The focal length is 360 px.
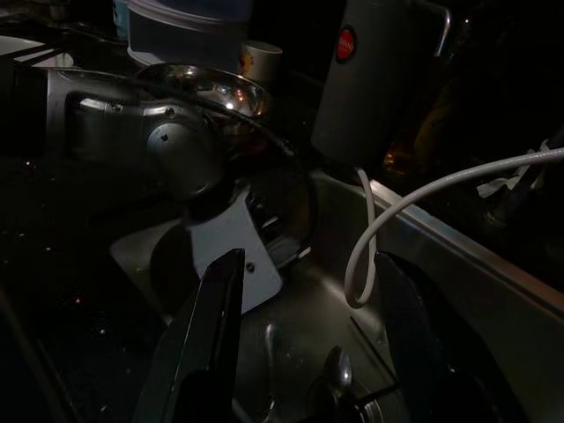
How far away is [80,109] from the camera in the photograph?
0.725ft

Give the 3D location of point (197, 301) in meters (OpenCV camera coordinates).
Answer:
(-0.019, 0.022, 0.082)

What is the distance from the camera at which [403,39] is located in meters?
0.429

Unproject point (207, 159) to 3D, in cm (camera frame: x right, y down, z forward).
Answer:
(-5.3, -3.4, 25.7)

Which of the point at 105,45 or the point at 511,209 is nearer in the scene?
the point at 511,209

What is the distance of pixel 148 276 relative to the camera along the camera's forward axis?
340mm

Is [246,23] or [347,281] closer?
[347,281]

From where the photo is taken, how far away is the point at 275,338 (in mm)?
522

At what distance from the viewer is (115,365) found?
0.228 metres

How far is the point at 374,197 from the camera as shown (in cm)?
53.0

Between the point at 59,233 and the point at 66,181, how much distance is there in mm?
81

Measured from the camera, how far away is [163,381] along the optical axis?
65mm

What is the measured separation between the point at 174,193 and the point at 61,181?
18.1 centimetres

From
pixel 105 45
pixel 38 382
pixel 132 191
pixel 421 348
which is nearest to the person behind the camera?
pixel 421 348

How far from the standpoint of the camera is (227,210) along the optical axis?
0.885 ft

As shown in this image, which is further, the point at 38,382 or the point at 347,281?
the point at 347,281

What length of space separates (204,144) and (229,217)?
0.057 meters

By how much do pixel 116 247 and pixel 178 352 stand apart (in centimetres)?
31.1

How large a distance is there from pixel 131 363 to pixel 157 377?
19.4cm

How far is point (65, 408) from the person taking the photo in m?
0.204

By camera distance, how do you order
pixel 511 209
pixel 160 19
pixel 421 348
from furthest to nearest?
pixel 160 19, pixel 511 209, pixel 421 348

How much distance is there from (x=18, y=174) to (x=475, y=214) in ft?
1.814

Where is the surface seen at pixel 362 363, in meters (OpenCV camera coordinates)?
(0.120, 0.229, 0.520)
